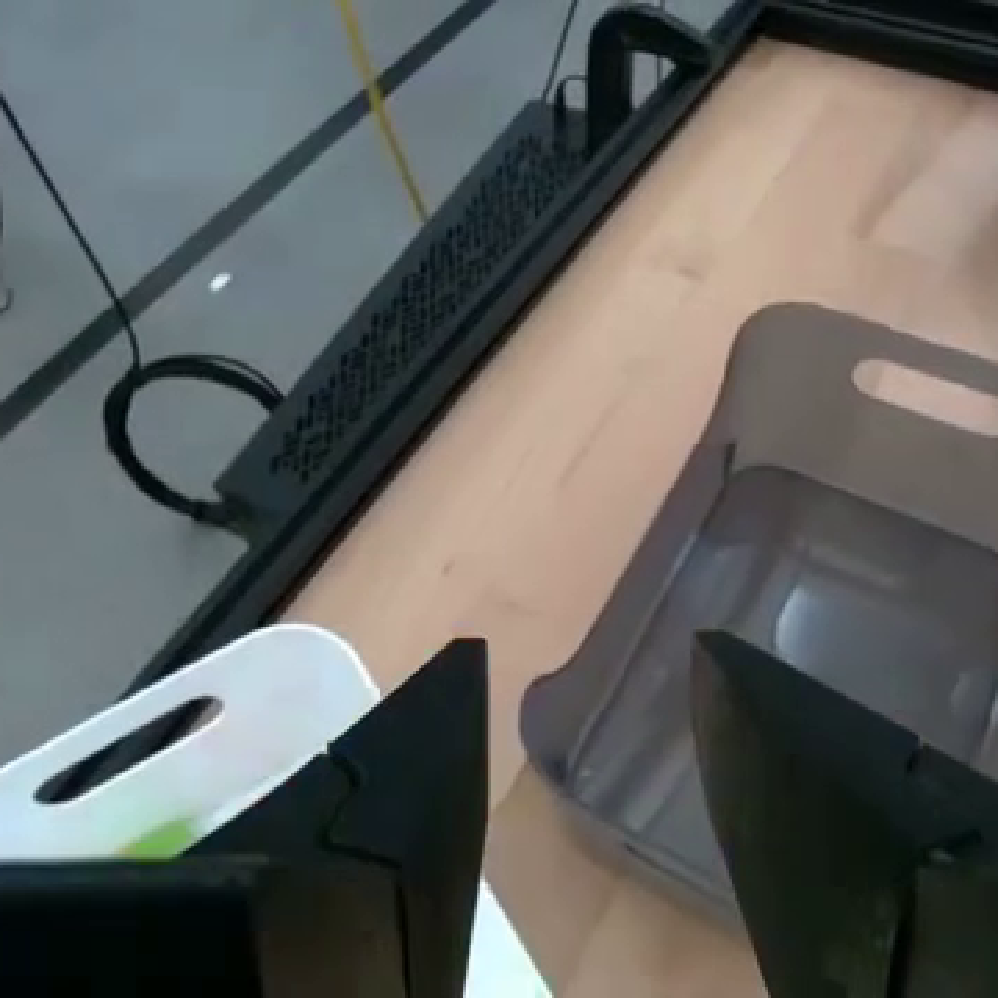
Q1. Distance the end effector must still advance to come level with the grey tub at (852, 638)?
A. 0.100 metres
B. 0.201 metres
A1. B. 0.201 metres

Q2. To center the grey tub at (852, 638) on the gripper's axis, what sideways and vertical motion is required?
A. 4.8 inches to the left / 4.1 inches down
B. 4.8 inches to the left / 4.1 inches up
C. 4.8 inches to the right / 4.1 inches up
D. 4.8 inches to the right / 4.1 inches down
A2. D. 4.8 inches to the right / 4.1 inches down

